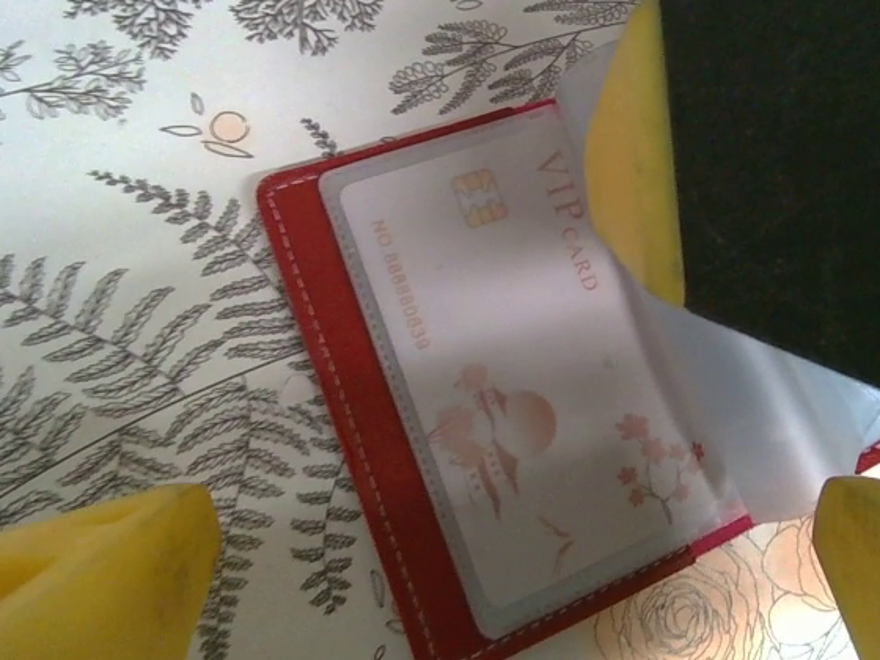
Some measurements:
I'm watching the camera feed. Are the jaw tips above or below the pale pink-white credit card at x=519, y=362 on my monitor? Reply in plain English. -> In the photo, the jaw tips are below the pale pink-white credit card at x=519, y=362.
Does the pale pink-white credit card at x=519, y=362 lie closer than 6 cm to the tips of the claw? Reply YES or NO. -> YES.
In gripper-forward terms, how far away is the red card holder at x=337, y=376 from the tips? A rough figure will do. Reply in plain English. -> The forward distance from the fingertips along the approach axis to the red card holder at x=337, y=376 is 0.03 m.
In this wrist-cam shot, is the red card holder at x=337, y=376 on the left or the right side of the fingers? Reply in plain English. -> With the gripper as reference, the red card holder at x=337, y=376 sits to the left.
